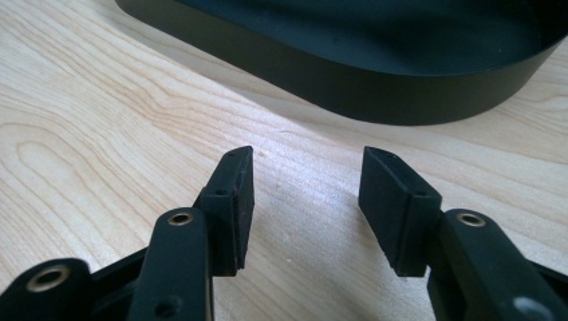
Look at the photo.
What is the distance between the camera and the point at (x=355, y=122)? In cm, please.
13.3
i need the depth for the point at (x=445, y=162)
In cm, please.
11.9
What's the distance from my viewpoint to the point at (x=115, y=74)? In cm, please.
16.4
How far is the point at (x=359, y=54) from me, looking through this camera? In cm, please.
15.1
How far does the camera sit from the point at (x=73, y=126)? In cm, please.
14.6
